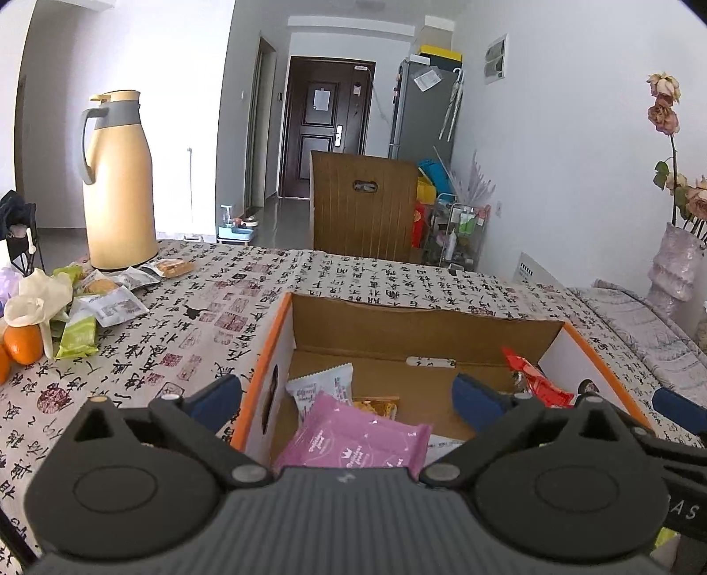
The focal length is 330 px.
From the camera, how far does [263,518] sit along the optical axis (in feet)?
0.15

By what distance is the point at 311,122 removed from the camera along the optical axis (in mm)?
4159

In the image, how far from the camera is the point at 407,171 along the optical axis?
113.1cm

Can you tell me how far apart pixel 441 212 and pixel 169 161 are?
2209 mm

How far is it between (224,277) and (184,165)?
8.005 ft

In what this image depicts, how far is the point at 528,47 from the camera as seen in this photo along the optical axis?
124.5 centimetres

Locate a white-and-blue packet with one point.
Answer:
(324, 386)

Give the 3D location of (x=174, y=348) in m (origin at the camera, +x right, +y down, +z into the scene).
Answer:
(-0.192, 0.058, 0.328)

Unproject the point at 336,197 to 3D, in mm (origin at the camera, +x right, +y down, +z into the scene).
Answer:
(-36, -330, 1082)

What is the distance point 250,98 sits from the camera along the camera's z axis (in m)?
2.83

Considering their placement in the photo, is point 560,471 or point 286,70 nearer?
point 560,471

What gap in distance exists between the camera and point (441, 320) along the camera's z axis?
13.21 inches

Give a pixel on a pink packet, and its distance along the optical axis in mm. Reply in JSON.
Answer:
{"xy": [354, 442], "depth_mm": 208}

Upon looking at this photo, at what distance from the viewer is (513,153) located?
158.1 cm

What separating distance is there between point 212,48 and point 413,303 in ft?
8.85

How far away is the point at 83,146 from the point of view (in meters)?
0.34

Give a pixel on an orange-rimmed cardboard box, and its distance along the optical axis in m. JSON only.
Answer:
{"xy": [424, 323], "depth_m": 0.338}

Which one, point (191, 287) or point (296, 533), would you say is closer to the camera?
point (296, 533)

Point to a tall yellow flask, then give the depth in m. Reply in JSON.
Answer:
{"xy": [117, 182], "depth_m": 0.420}

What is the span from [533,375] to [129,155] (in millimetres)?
632

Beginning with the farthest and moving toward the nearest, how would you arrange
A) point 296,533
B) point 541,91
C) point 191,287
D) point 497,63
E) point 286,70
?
1. point 286,70
2. point 497,63
3. point 541,91
4. point 191,287
5. point 296,533
